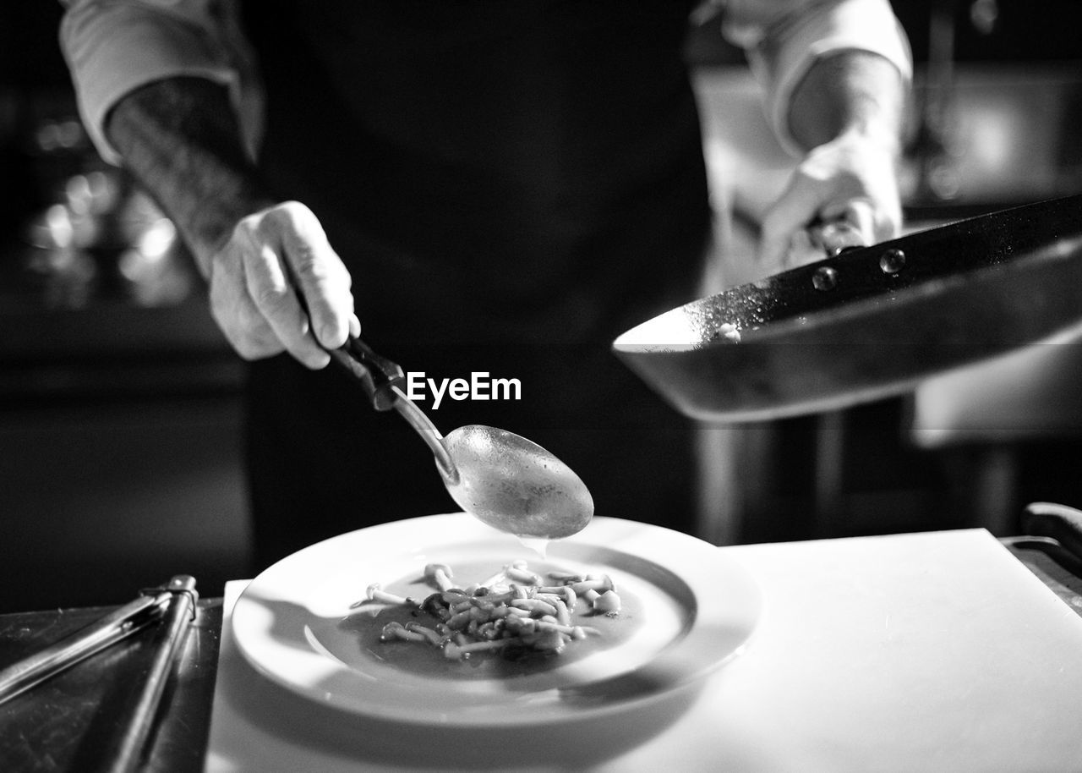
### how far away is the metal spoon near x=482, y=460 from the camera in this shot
about 36.5 inches

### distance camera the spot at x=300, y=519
about 47.5 inches

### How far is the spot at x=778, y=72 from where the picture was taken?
about 47.9 inches

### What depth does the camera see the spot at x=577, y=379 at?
about 45.3 inches

